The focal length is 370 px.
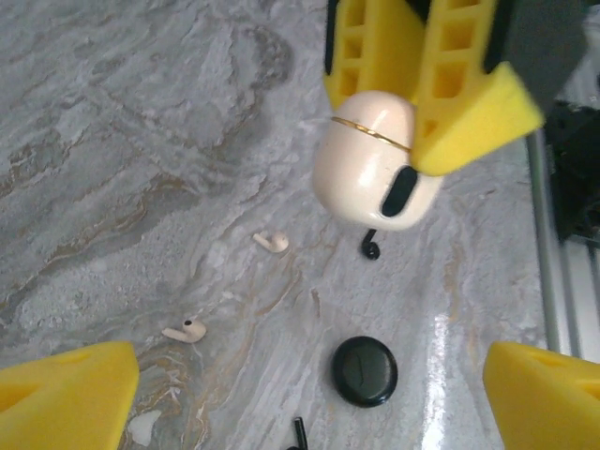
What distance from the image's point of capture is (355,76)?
13.8cm

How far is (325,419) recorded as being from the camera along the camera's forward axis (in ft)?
0.852

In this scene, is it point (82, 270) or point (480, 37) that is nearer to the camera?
point (480, 37)

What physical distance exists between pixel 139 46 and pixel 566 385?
49.4 cm

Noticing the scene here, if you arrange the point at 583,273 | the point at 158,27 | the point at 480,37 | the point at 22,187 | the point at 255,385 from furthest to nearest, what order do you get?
the point at 158,27 → the point at 583,273 → the point at 22,187 → the point at 255,385 → the point at 480,37

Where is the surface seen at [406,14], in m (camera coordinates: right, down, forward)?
(0.037, -0.077, 0.132)

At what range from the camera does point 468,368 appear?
28.8cm

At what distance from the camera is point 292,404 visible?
26.2 cm

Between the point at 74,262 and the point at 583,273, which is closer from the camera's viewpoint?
the point at 74,262

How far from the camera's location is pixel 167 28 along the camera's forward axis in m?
0.446

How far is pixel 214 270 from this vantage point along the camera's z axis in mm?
304

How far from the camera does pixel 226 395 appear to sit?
26.0 cm

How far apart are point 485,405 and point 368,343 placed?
102mm

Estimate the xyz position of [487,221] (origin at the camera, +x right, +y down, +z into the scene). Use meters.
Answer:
(0.179, -0.004, 0.359)

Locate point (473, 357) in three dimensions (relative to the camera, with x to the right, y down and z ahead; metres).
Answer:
(0.136, 0.106, 0.293)

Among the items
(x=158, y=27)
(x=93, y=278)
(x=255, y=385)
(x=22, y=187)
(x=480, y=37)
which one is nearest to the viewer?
(x=480, y=37)

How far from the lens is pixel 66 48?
0.411m

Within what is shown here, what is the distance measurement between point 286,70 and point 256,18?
10.5cm

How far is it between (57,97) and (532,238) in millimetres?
499

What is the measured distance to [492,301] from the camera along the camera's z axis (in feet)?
1.044

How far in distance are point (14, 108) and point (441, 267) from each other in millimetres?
440

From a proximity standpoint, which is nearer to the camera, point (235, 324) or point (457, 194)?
point (235, 324)

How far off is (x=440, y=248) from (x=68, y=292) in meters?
0.314
